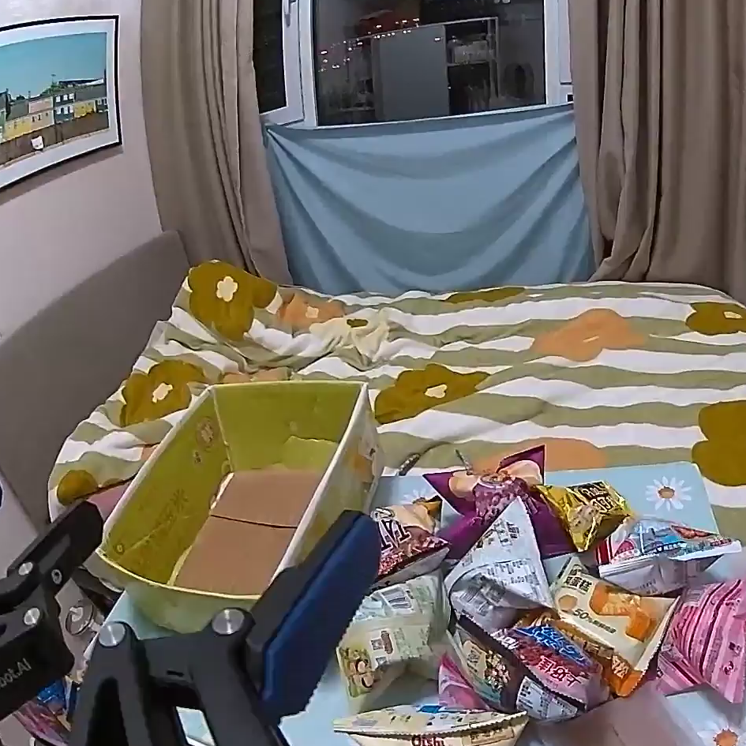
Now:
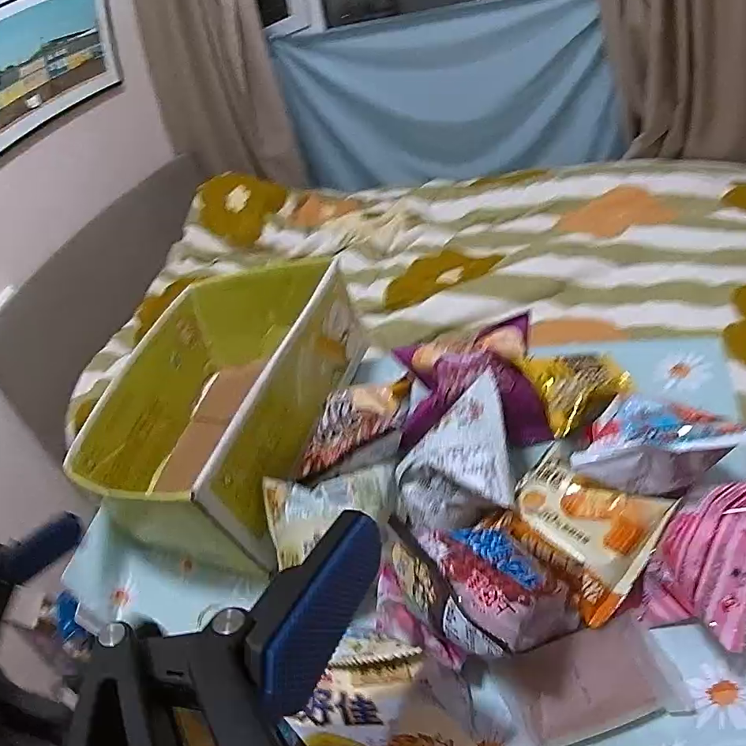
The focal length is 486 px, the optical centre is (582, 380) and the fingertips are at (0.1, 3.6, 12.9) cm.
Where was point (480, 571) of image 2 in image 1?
[547, 656]
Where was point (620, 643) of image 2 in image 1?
[644, 708]
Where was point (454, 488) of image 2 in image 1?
[501, 594]
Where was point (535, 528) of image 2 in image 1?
[571, 623]
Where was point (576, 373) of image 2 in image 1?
[589, 499]
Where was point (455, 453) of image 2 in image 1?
[502, 566]
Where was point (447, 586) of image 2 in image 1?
[523, 668]
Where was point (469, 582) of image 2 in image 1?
[540, 664]
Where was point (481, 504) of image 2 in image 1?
[523, 606]
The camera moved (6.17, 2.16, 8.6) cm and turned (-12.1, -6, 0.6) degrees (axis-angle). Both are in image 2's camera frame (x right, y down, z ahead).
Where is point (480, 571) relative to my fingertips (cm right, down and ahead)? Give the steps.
In image 1: (547, 656)
Lens distortion: large, but it has little effect on this depth
Without the rotation = (547, 656) rotated by (12.1, 6, -0.6) degrees = (601, 533)
Shift in x = 601 − 480 = 121 px
Pixels from centre = 601 − 582 = 19 px
Depth = (focal length × move right − pixels from centre × move ahead) ÷ shift = (486 × 6.17 − 19 × 8.6) ÷ 121 = (2998.62 − 163.4) ÷ 121 = 2835.22 ÷ 121 = 23.4 cm
Right of the camera ≈ -5.3 cm
Down from the camera ≈ 10.0 cm
From the fingertips = (right, down, depth) − fingertips = (-5.3, 10.0, 23.4) − (0.1, 3.6, 12.9) = (-5.4, 6.4, 10.5) cm
Between the fingers? no
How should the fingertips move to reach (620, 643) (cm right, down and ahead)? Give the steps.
In image 1: (644, 708)
Lens distortion: too large to triangulate
Depth ≈ 25.8 cm
Right of the camera ≈ 2.3 cm
Down from the camera ≈ 15.7 cm
From the fingertips = (right, down, depth) − fingertips = (2.3, 15.7, 25.8) − (0.1, 3.6, 12.9) = (2.2, 12.1, 12.9) cm
Between the fingers? no
